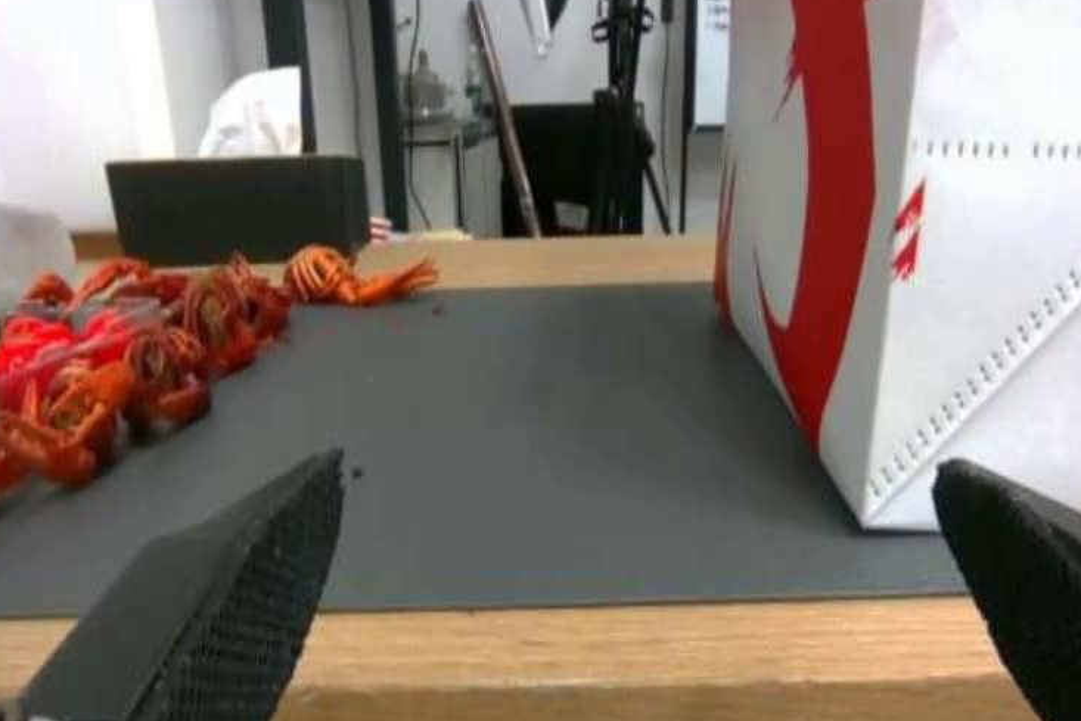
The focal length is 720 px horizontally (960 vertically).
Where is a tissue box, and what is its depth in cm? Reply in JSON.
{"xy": [198, 210], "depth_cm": 72.5}
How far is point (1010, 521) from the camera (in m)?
0.10
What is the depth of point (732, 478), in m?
0.28
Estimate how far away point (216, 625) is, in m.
0.08
